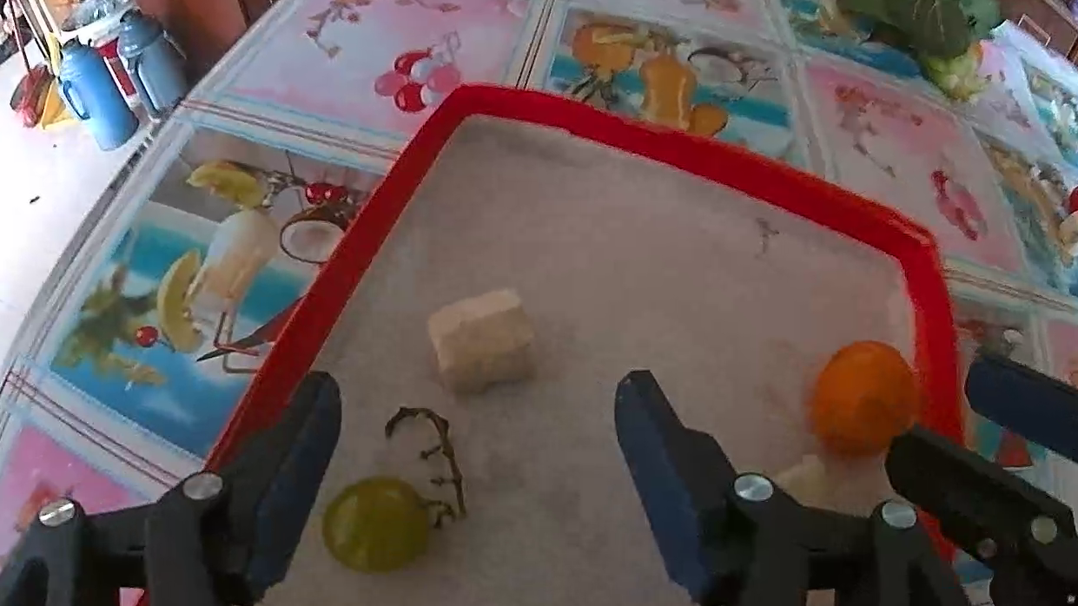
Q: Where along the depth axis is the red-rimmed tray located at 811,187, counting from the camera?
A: 16.3 cm.
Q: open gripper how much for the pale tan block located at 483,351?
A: 2.7 cm.
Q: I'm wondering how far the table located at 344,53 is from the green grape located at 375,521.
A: 21.3 cm.
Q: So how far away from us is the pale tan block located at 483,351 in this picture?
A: 13.9 cm.
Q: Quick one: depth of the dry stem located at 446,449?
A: 14.0 cm.
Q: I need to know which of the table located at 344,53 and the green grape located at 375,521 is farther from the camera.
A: The table.
